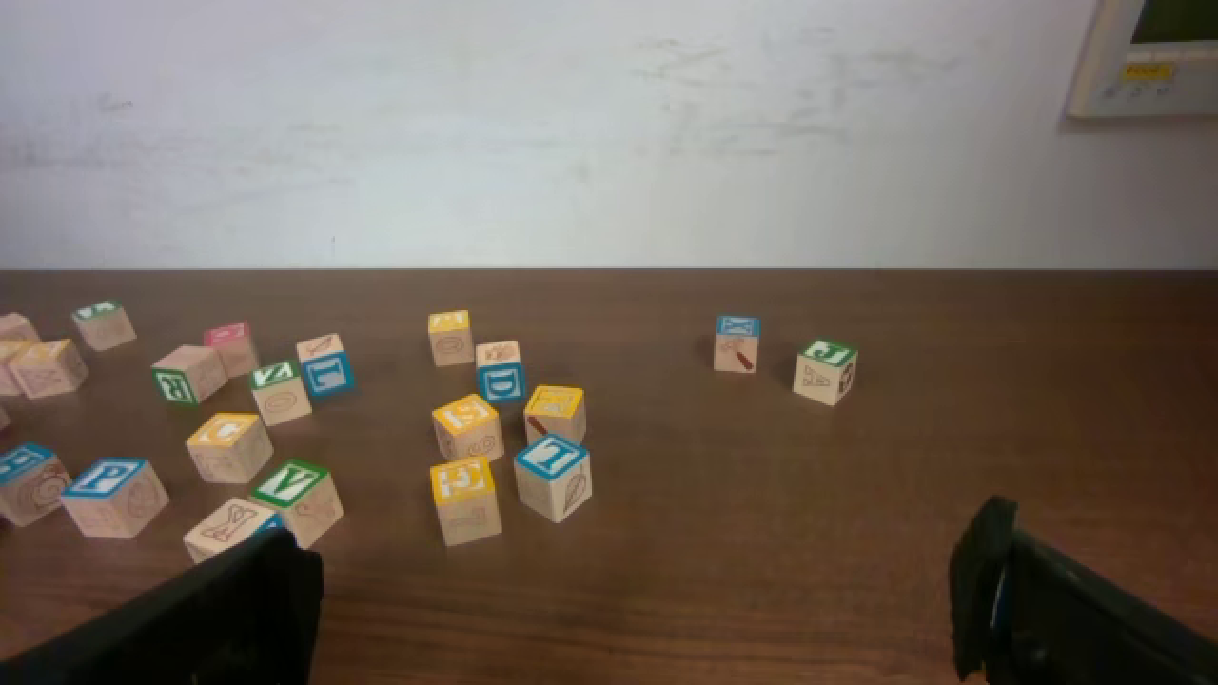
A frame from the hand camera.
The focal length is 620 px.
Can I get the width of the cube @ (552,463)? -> 4.4 cm.
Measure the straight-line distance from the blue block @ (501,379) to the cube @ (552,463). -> 11.3 cm.
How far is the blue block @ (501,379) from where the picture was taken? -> 42.2 cm.
